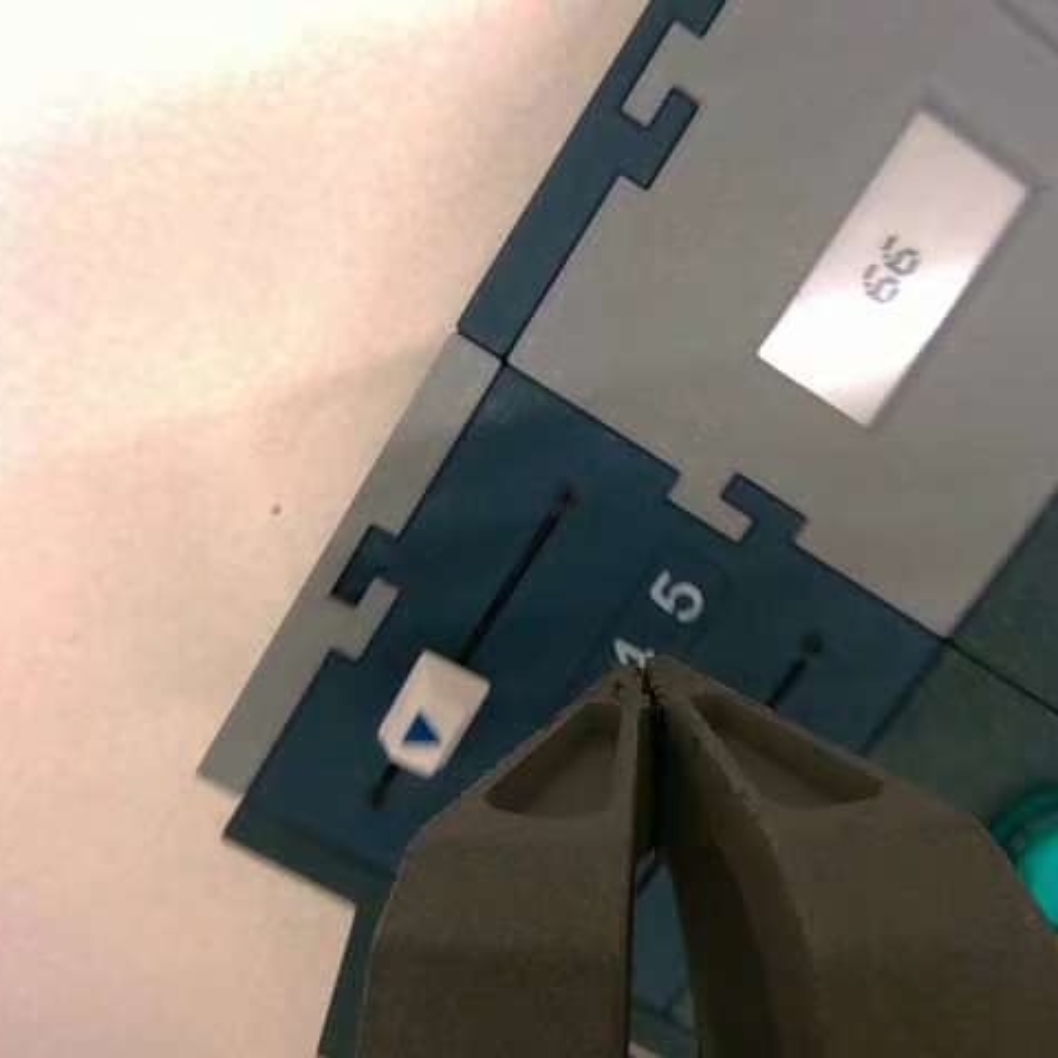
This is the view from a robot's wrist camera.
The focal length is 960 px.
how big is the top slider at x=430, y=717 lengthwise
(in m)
0.022 m
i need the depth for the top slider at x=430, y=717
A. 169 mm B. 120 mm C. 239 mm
A
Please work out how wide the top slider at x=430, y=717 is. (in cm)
1.4 cm
